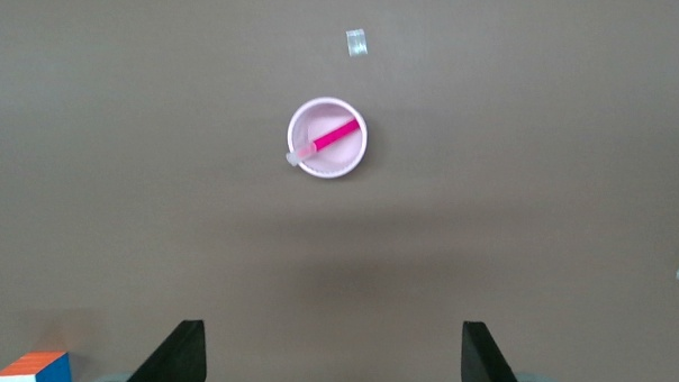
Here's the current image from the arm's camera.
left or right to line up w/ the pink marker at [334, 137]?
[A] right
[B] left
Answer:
[B] left
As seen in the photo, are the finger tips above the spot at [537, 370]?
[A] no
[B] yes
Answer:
[B] yes
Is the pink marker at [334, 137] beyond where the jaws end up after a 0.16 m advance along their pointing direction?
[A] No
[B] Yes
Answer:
[B] Yes
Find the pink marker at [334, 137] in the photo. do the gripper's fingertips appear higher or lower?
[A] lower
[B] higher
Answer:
[A] lower
